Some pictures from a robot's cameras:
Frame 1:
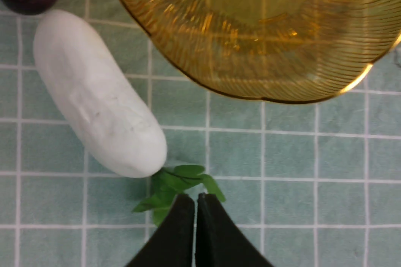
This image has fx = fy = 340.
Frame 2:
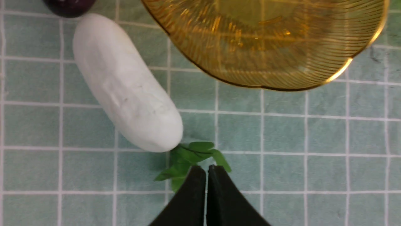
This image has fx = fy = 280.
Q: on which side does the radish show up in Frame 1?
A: Left
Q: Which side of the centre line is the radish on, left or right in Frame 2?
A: Left
